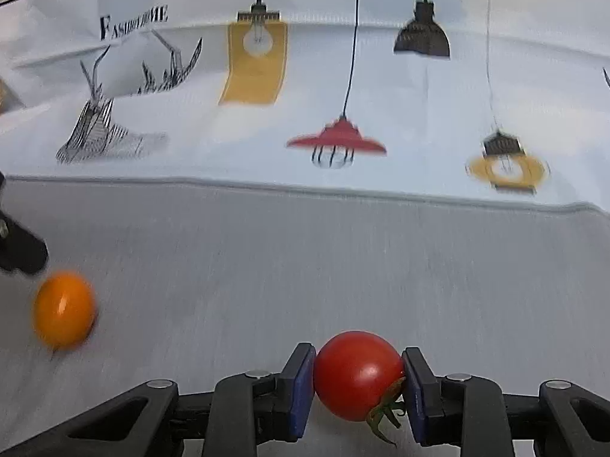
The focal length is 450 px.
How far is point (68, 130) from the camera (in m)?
0.38
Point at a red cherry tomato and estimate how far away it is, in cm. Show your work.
Pixel: (356, 367)
Opposite edges: (324, 404), (382, 339)
Span in pixels = sqrt((382 - 324)^2 + (404 - 339)^2) = 87 px
Real span: about 2.7 cm
Depth = focal length * real span / span in pixels = 450 * 2.7 / 87 = 14.0 cm
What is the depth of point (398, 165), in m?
0.34
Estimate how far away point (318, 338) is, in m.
0.21
